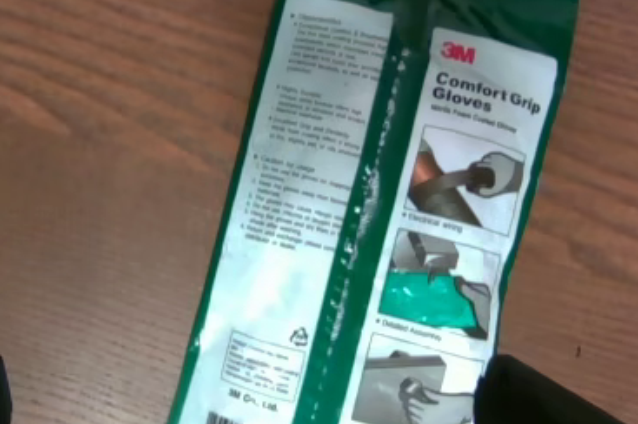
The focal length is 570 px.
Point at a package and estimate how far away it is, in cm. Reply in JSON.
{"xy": [419, 40], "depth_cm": 25.6}
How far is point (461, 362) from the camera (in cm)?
24.4
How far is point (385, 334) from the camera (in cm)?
24.6
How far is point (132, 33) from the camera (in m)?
0.276
